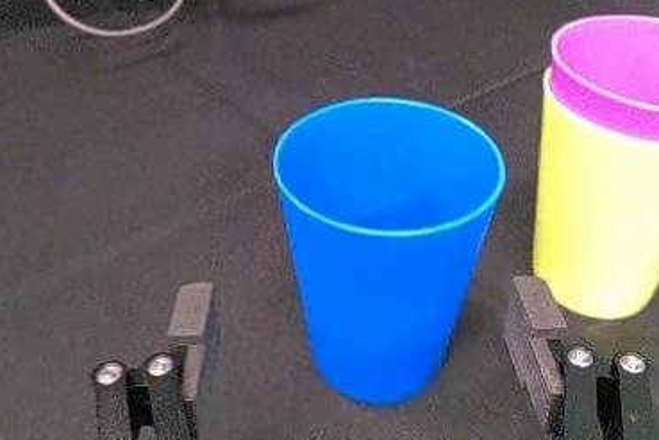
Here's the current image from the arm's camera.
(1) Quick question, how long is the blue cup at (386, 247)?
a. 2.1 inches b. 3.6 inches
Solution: b.
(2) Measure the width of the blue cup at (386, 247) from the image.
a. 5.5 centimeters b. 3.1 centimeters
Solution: a.
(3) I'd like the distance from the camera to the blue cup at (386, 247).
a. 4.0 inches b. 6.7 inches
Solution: b.
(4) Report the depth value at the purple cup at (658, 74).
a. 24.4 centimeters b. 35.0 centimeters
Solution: a.
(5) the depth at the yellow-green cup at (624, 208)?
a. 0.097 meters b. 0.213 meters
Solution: b.
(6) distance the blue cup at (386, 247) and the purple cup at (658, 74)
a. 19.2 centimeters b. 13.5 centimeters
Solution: b.
